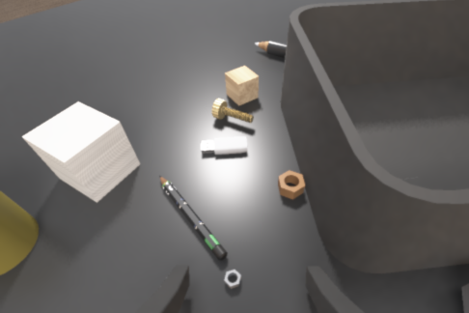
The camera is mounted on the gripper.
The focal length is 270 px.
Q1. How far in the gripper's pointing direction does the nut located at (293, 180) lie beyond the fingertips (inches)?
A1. 2.3 inches

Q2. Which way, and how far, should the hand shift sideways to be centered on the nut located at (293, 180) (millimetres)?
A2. 39 millimetres to the right

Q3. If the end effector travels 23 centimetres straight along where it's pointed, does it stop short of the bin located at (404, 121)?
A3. no

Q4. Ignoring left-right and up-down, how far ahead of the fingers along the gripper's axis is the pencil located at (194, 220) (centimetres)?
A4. 3.1 centimetres

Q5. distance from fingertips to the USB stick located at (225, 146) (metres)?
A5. 0.119 metres

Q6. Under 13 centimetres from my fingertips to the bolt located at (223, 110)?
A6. no

